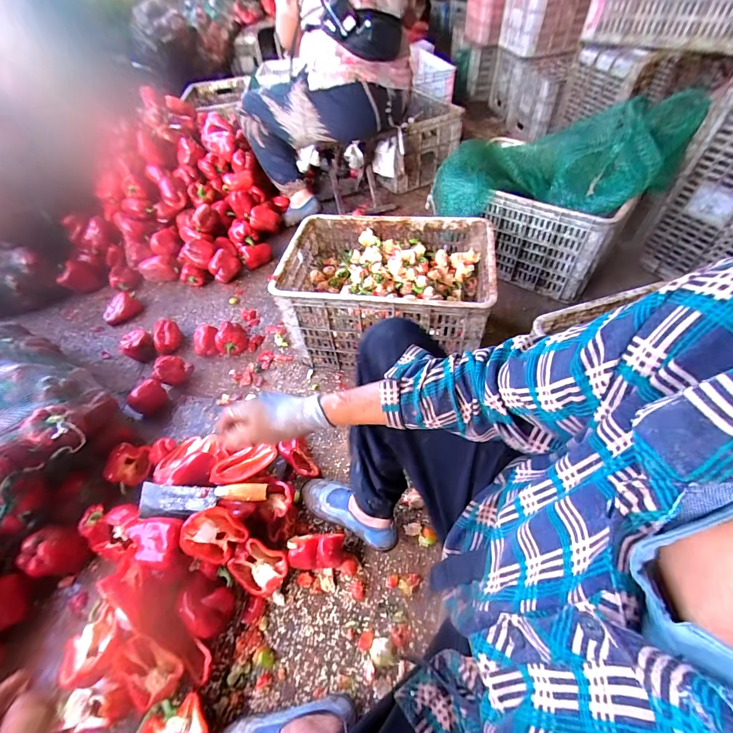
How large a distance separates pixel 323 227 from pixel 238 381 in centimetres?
52.4

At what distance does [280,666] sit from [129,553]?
34.6 cm

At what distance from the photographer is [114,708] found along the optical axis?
1.841 ft

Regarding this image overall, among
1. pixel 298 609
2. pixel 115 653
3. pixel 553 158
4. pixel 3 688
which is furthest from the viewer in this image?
pixel 553 158

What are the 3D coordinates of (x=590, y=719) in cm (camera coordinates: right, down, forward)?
(13.1, 20.5, 20.5)

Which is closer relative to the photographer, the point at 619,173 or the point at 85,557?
the point at 85,557

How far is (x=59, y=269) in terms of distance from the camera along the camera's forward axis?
1.285 m

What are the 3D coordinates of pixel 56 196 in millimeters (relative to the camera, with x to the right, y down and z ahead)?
(-1201, -656, 1361)

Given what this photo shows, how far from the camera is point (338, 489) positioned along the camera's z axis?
2.538 feet

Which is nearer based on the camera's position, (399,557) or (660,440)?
(660,440)

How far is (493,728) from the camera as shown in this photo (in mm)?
264

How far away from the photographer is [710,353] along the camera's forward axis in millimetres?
192

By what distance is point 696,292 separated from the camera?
0.702 ft

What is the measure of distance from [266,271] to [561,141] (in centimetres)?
106.7

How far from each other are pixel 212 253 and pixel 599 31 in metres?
1.413

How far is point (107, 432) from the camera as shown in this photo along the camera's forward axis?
2.767 feet

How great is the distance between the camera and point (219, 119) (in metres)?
1.635

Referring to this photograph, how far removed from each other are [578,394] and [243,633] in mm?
725

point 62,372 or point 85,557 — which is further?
point 62,372

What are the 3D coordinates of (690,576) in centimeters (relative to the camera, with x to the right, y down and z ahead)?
(16.4, 10.6, 17.8)

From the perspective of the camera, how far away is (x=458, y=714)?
1.151 feet

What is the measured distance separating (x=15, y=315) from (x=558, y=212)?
1.898m

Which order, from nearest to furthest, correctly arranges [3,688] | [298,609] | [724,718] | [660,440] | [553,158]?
[724,718]
[660,440]
[3,688]
[298,609]
[553,158]
